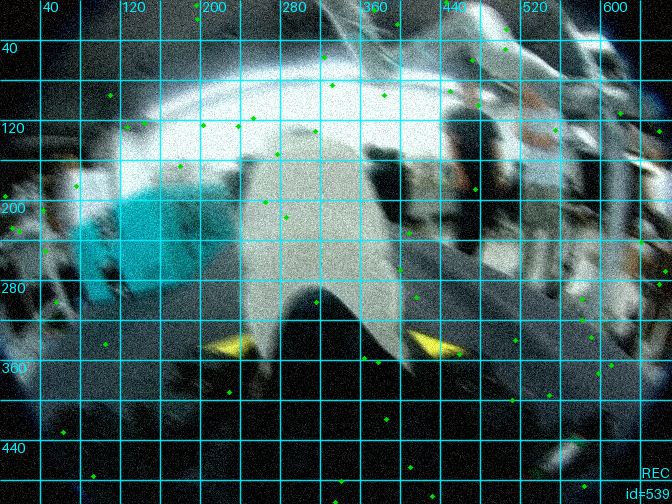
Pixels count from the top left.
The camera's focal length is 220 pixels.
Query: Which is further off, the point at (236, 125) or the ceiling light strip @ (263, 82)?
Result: the point at (236, 125)
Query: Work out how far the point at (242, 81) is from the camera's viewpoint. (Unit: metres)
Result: 1.99 m
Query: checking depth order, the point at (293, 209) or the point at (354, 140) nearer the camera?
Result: the point at (293, 209)
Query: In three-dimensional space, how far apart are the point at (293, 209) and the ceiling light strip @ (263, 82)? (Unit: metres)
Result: 3.30 m
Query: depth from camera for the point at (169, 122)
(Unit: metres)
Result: 2.27 m
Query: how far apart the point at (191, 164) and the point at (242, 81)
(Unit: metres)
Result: 1.40 m
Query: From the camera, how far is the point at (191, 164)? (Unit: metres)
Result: 2.56 m
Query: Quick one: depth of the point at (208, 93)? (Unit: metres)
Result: 2.00 m
